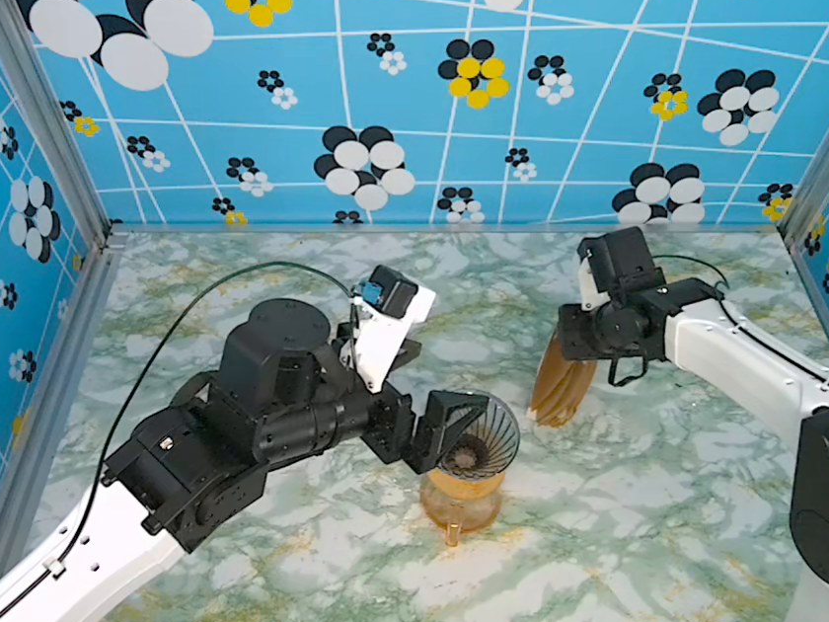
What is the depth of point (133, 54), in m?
1.023
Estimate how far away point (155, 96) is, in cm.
107.2
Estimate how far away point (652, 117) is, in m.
1.105
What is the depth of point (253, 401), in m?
0.477
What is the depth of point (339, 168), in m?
1.188
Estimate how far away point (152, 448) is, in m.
0.479
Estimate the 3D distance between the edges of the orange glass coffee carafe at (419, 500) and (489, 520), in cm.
9.1
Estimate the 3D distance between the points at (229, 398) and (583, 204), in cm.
88.7
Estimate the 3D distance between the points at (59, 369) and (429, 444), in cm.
76.5
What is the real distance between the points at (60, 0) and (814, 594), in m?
1.066
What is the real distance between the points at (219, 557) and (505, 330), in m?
0.512
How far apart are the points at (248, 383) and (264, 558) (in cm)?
49.1
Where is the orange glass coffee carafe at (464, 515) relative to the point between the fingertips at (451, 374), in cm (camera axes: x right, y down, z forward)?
3.3, 20.4, 25.1
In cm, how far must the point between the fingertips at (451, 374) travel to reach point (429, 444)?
10.4
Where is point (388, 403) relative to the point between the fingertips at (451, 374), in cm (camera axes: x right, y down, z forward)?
-5.5, 1.2, -9.1
